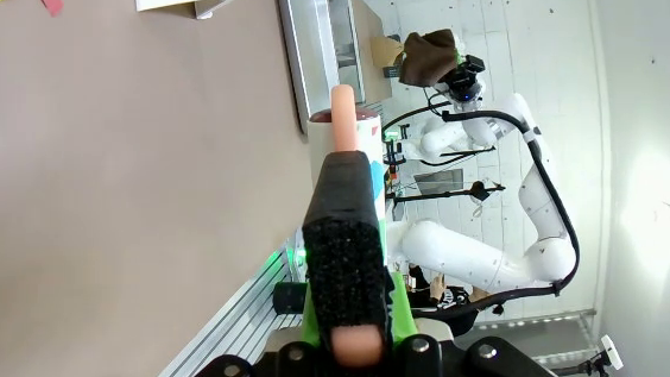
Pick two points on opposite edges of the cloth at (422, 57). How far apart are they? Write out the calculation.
Actual size ≈ 11.0 cm
Endpoints: (405, 57), (455, 57)
Apparent size = 455 − 405 = 50 px
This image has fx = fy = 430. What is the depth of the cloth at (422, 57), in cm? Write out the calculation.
Depth = focal length × actual size / apparent size = 430 × 11.0 / 50 = 94.6 cm
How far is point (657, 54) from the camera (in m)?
2.24
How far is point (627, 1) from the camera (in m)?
2.49
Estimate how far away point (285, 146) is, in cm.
75.0
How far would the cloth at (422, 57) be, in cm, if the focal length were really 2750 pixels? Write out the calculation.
Depth = focal length × actual size / apparent size = 2750 × 11.0 / 50 = 605.0 cm
